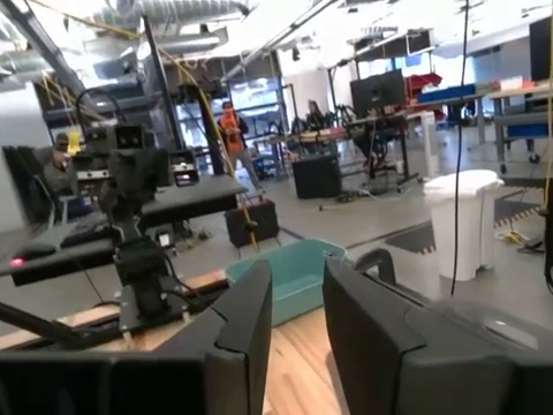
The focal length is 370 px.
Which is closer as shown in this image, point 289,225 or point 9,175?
point 289,225

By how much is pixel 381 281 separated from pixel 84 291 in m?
0.858

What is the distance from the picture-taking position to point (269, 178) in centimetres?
573.1

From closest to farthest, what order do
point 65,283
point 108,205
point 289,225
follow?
point 108,205 < point 65,283 < point 289,225

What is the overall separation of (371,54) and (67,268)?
5.403m

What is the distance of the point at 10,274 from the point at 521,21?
5.566 metres

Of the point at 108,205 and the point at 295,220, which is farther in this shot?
the point at 295,220

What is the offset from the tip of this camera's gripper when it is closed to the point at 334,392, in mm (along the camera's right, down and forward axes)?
(61, 197, 327)

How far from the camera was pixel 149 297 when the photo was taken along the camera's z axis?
0.671m

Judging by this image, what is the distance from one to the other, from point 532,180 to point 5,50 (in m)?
6.162

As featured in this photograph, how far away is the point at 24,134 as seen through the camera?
5.056 metres

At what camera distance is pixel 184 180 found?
0.594 meters

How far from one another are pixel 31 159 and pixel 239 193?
192.70 inches

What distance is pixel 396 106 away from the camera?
432.3cm

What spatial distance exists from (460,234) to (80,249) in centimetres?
202.5

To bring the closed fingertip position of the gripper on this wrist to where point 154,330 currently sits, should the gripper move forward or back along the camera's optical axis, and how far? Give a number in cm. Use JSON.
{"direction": "forward", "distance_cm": 54.8}

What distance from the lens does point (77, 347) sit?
2.067 feet

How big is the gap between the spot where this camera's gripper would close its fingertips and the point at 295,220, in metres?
4.112

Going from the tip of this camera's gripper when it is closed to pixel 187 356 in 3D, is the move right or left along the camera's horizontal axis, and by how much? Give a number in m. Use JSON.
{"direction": "left", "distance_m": 0.016}

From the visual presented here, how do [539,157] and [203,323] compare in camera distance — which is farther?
[539,157]

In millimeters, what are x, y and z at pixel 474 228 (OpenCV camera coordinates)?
(1154, 125, 2206)

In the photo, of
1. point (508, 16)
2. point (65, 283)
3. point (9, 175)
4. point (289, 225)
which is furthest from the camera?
point (9, 175)

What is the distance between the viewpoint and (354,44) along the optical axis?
17.968 feet

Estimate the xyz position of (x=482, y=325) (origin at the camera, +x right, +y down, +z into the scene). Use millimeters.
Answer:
(229, 132, 419)

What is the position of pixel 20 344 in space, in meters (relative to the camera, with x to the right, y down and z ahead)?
(-0.467, 0.249, 0.661)

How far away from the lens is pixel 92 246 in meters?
1.085

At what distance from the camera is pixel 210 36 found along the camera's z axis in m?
5.013
